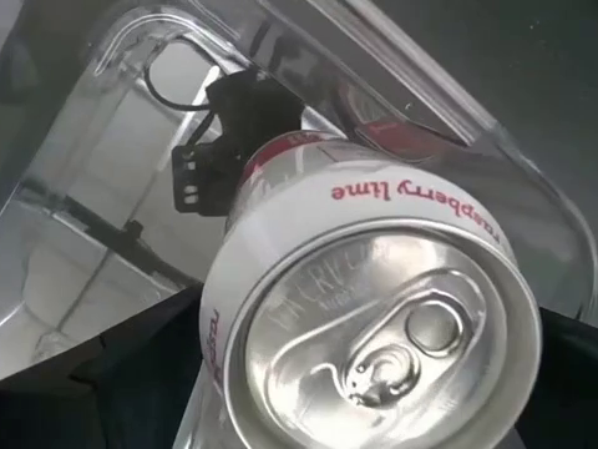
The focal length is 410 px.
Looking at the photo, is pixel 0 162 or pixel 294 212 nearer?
pixel 294 212

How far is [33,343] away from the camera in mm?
204

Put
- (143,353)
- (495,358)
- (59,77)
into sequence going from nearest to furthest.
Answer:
1. (143,353)
2. (495,358)
3. (59,77)

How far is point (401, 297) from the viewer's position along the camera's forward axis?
0.085m

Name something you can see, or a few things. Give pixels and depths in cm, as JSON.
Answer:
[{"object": "pink cylindrical can", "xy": [363, 311], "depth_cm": 8.6}]

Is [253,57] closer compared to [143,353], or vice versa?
[143,353]

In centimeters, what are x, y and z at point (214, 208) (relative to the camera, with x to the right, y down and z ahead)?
(-4.0, -0.7, 19.2)

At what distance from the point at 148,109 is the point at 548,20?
18.6cm

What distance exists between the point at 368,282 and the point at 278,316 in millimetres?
20

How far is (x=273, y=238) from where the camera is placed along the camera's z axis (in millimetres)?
86

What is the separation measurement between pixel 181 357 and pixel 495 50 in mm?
190

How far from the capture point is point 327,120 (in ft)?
0.621

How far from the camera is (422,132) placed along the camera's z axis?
7.80 inches

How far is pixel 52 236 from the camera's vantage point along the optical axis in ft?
0.630

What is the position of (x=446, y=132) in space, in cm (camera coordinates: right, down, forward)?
(7.2, -4.5, 19.8)

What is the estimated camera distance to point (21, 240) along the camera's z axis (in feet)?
0.628

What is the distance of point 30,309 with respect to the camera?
0.656ft

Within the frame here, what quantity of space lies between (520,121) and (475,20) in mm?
53
